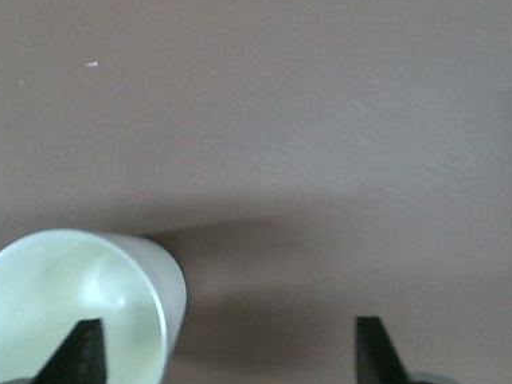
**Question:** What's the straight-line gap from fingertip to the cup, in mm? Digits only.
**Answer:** 101

